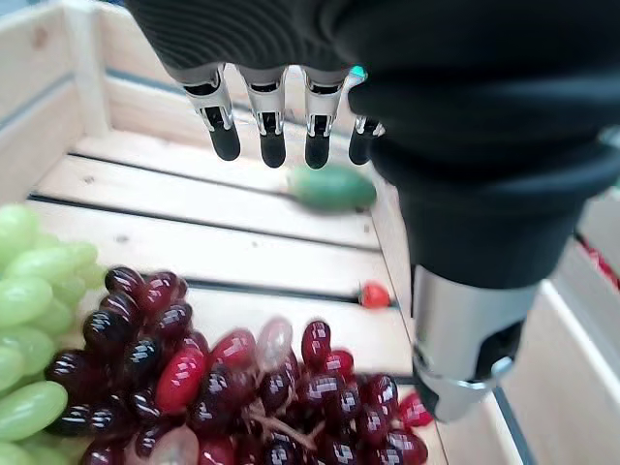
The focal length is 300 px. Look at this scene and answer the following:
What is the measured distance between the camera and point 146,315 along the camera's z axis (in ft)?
0.641

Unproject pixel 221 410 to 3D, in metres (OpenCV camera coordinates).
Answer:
(-0.051, 0.085, 0.162)

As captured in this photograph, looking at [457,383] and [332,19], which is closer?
[332,19]

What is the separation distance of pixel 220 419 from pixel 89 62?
0.352m

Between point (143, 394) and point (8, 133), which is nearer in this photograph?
point (143, 394)

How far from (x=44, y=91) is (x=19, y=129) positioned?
1.79 inches

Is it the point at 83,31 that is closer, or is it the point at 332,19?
the point at 332,19

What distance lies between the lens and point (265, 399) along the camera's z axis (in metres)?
0.180

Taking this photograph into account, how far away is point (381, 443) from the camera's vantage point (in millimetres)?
173

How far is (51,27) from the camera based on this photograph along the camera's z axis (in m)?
0.257

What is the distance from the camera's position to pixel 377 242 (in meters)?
0.374

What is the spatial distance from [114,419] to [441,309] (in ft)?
0.561

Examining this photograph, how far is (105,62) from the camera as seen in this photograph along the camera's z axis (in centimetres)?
31.6

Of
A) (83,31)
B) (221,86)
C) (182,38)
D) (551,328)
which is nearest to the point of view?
(182,38)

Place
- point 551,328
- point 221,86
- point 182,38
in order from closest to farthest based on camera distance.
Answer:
point 182,38 → point 221,86 → point 551,328

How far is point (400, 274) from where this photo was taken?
12.89 inches

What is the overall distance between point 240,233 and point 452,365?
0.883 ft

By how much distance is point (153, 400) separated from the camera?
0.528 ft

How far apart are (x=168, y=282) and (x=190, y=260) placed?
0.226 ft

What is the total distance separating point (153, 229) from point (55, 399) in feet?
0.579

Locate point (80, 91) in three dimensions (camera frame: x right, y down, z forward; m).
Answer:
(-0.243, -0.163, 0.312)

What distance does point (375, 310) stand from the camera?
30.5 cm

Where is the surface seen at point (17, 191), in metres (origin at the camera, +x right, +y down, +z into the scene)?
(-0.253, -0.049, 0.255)
